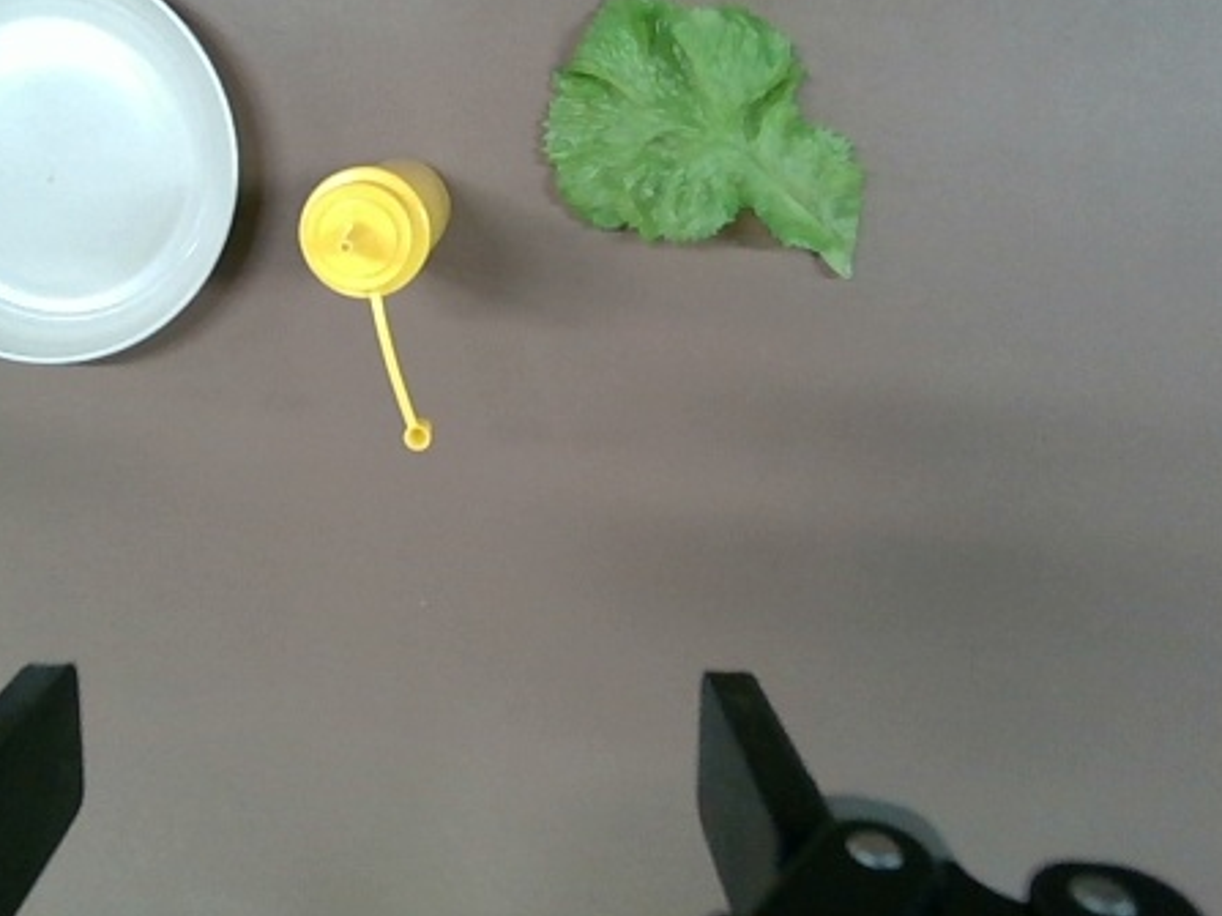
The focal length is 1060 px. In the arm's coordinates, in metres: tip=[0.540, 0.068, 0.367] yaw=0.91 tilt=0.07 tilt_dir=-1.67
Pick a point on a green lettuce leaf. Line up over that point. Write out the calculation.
Green lettuce leaf: at (676, 129)
Going straight down, the gripper lands at: (484, 317)
Error right in the picture ≈ 0.092 m
Error up in the picture ≈ 0.092 m
Picture right, in the arm's axes = (cos(yaw), sin(yaw)) = (cos(0.91), sin(0.91)) = (0.614, 0.790)
Picture up, in the arm's axes = (-sin(yaw), cos(yaw)) = (-0.790, 0.614)
Move = error right × picture right + error up × picture up = 0.092 × (0.614, 0.790) + 0.092 × (-0.790, 0.614) = (-0.016, 0.129) m
Goal = tip + move = (0.540, 0.068) + (-0.016, 0.129) = (0.524, 0.197) m
Length of the move = √((-0.016)² + 0.129²) = 0.130 m
Lined up before moving (within 0.02 m)? 0.130 ≥ 0.02, so no
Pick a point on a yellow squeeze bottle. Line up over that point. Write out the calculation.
Yellow squeeze bottle: at (373, 222)
Going straight down, the gripper lands at: (484, 317)
Error right in the picture ≈ -0.033 m
Error up in the picture ≈ 0.058 m
Picture right, in the arm's axes = (cos(yaw), sin(yaw)) = (cos(0.91), sin(0.91)) = (0.614, 0.790)
Picture up, in the arm's axes = (-sin(yaw), cos(yaw)) = (-0.790, 0.614)
Move = error right × picture right + error up × picture up = -0.033 × (0.614, 0.790) + 0.058 × (-0.790, 0.614) = (-0.066, 0.010) m
Goal = tip + move = (0.540, 0.068) + (-0.066, 0.010) = (0.474, 0.078) m
Length of the move = √((-0.066)² + 0.010²) = 0.067 m
Lined up before moving (within 0.02 m)? 0.067 ≥ 0.02, so no
